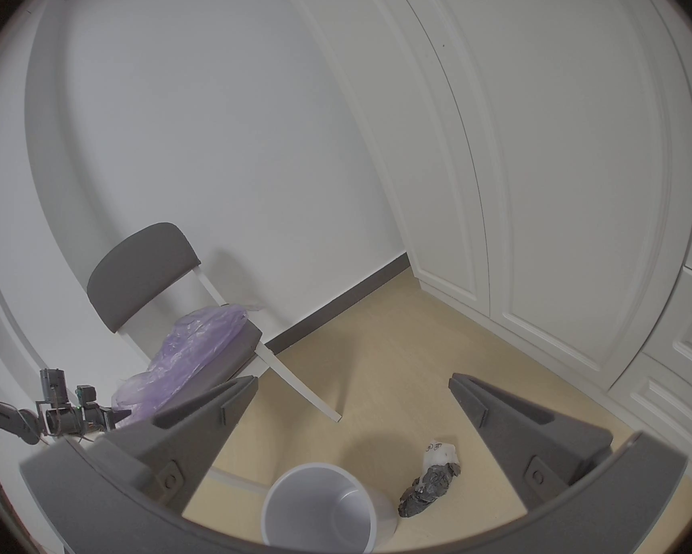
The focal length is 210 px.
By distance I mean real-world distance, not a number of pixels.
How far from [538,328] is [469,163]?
0.43 meters

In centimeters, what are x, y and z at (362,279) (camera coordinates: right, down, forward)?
(8.5, 1.4, 105.9)

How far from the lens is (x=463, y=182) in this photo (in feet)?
1.31

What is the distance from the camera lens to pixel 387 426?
0.53m

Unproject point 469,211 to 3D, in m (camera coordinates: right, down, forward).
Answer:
(0.290, -0.155, 0.433)

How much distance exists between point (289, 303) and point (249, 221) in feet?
1.34

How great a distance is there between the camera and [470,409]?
0.07 m

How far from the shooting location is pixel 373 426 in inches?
21.43

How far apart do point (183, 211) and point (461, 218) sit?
37.50 inches

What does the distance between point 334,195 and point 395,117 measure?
18.30 inches

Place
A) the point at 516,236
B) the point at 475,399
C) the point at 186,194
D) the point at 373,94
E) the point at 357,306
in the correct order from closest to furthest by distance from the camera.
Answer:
the point at 475,399, the point at 516,236, the point at 373,94, the point at 186,194, the point at 357,306

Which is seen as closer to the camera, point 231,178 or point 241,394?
point 241,394

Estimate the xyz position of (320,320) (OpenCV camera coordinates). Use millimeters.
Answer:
(-129, 221, 1037)

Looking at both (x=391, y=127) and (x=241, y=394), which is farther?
(x=391, y=127)

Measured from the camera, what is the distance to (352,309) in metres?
1.06

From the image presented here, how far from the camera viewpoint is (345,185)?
0.87 m

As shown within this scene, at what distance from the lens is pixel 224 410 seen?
0.199 feet

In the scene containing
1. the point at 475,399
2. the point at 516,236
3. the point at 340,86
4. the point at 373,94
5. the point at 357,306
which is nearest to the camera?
the point at 475,399

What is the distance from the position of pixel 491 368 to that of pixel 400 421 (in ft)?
1.03

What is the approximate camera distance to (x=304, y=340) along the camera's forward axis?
1.01m

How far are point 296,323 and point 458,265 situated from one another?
766mm

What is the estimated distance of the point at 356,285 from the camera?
1.05 meters
